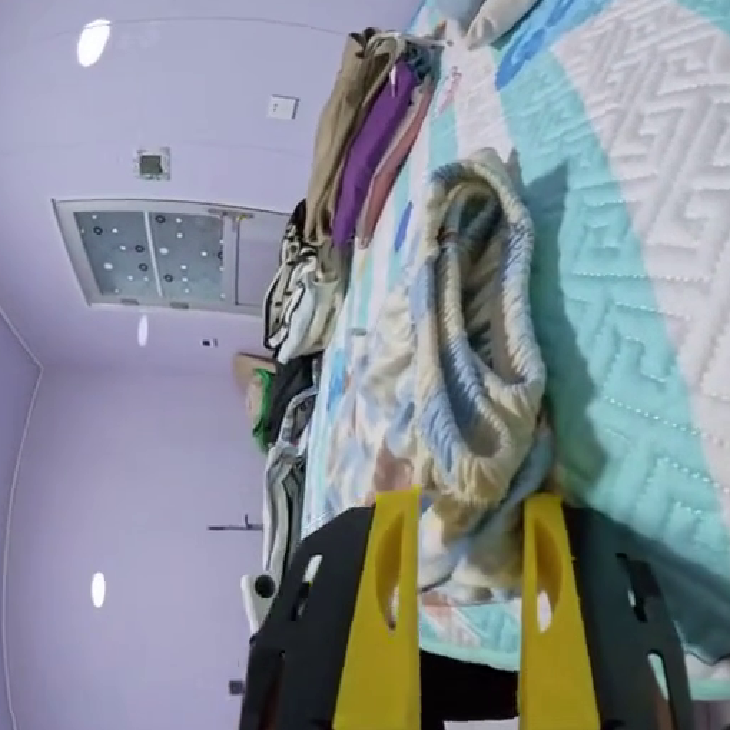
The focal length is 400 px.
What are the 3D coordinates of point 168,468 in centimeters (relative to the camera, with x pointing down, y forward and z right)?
(68.1, 292.9, -153.4)

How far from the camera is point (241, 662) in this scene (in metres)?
2.325

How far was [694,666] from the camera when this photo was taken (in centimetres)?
8.1

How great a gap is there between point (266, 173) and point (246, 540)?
93.36 inches

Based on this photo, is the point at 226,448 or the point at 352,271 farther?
the point at 226,448

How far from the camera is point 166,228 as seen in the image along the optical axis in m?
2.085

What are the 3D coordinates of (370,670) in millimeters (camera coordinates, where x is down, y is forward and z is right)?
(52, 58, -2)

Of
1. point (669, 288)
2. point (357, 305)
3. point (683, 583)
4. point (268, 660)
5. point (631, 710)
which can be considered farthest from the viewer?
point (357, 305)

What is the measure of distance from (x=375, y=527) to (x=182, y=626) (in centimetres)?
317.4

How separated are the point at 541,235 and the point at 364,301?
21.15 inches

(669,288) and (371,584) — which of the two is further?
(669,288)

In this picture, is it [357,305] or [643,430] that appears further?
[357,305]

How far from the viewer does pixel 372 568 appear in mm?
83

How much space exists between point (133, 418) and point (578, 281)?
137.00 inches

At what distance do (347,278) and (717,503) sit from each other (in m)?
0.926

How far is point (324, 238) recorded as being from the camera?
0.814m

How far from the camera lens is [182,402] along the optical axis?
320.2 cm

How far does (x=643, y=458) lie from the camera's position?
0.109 metres

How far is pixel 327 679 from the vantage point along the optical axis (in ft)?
0.188

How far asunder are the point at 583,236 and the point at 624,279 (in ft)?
0.130

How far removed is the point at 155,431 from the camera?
303.8 centimetres

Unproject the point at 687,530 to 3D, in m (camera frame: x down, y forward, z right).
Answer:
(0.045, 0.088, 0.097)

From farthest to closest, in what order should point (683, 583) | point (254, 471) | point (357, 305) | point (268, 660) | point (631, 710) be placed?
point (254, 471), point (357, 305), point (683, 583), point (268, 660), point (631, 710)
